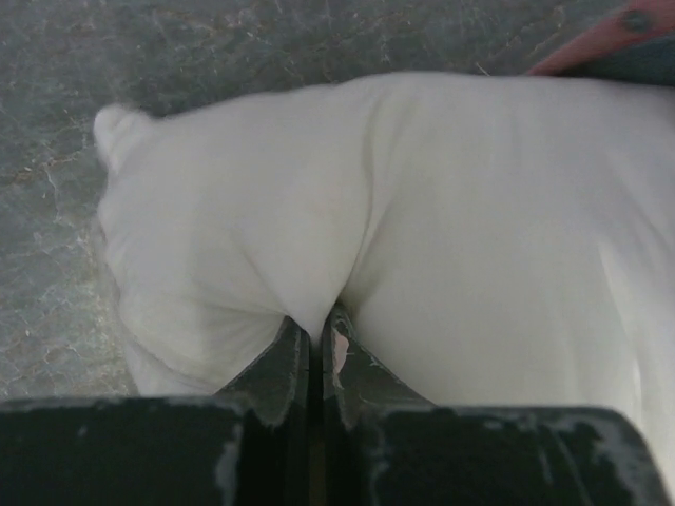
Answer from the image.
Report the depth value at the surface at 104,389. Reply in plain English.
Looking through the camera, the surface at 104,389 is about 364 millimeters away.
Tell me if the surface at 50,221 is farther away than the surface at 266,366. Reply YES or NO.
YES
For this image, is the surface at 216,61 less than 200 millimeters away from the camera? Reply YES or NO.
NO
Which is the more faraway one, the surface at 518,31 or the surface at 5,141? Reply in plain English.
Between the surface at 518,31 and the surface at 5,141, the more distant from the lens is the surface at 518,31.
What's the range from the camera to the surface at 528,64? Reply in plain English.
The surface at 528,64 has a depth from the camera of 446 millimeters.
I need the actual distance from the surface at 104,389 to the surface at 5,141, not the on-screen one. Reply in plain English.
The actual distance between the surface at 104,389 and the surface at 5,141 is close to 204 millimeters.
